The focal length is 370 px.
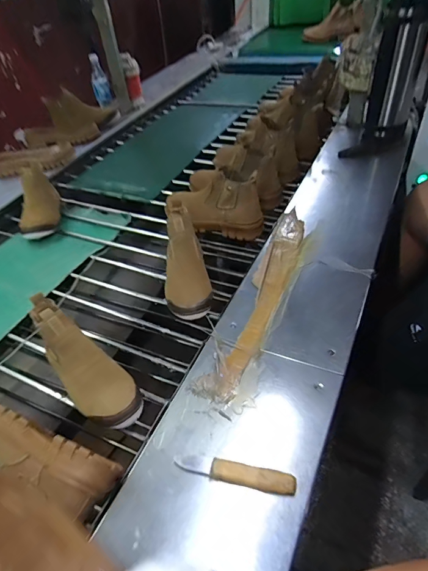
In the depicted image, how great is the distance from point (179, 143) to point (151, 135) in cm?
14.4

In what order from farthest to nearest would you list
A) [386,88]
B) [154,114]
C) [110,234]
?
[154,114] → [386,88] → [110,234]

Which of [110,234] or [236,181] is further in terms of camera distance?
[110,234]

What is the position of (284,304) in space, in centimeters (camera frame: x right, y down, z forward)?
(13.3, 3.7, 70.4)

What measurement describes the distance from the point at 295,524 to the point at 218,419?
0.172 meters

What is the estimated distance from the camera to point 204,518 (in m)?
0.456

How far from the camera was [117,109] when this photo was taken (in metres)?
1.523

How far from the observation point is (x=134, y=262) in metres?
0.922

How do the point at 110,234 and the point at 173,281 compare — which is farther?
the point at 110,234

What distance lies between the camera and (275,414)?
552 millimetres

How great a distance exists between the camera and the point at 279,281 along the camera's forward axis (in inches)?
30.05

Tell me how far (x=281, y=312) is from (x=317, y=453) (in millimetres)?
260

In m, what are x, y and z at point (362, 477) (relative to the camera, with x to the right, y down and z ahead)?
(0.460, 0.598, 1.124)

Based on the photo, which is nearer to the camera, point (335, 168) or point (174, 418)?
point (174, 418)

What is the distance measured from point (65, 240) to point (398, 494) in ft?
3.974

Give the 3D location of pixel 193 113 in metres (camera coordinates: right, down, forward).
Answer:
(-0.092, -0.765, 1.713)

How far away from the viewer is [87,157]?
137.6cm

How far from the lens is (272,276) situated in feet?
2.550

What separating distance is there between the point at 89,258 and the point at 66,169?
0.511 m

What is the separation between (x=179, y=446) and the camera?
527 mm

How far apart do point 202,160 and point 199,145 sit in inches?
8.50

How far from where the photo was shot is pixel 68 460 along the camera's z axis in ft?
1.547

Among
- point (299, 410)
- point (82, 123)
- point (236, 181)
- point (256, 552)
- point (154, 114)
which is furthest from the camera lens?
point (154, 114)
